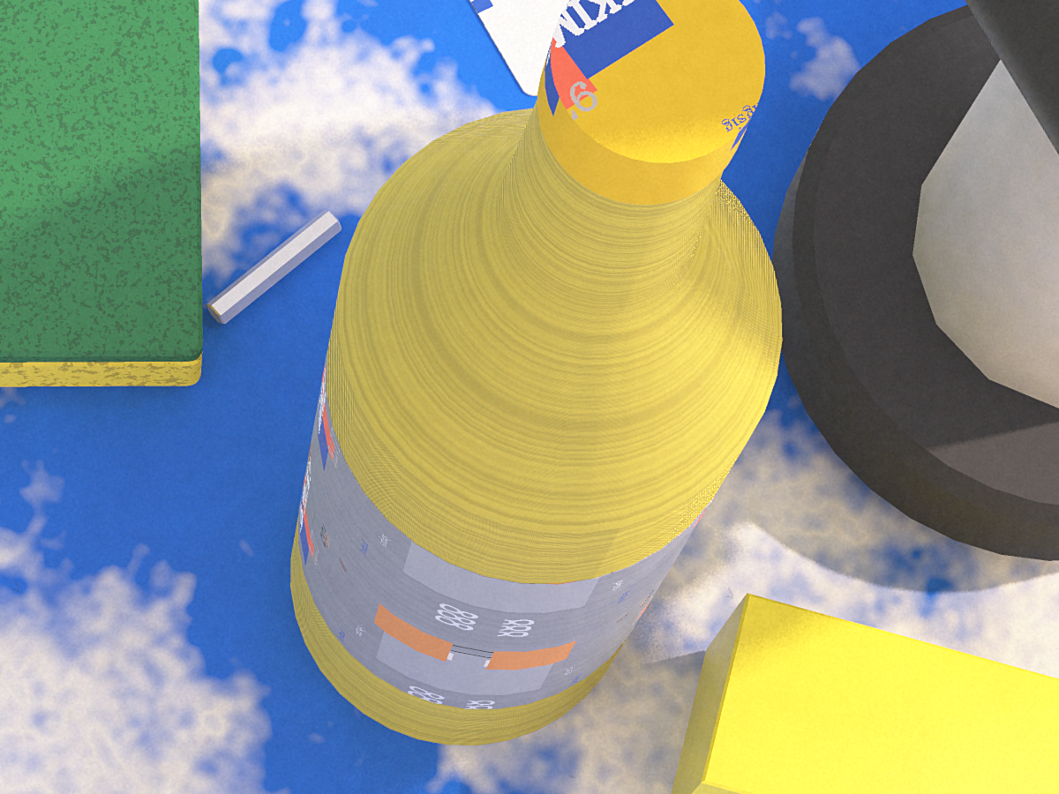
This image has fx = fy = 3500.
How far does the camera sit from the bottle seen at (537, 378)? 55.4 cm
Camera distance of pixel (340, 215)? 79.2 cm
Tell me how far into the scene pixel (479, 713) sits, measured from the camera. 72.7 cm
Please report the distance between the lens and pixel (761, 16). 81.7 cm
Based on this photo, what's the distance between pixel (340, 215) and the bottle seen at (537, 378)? 24.5 cm
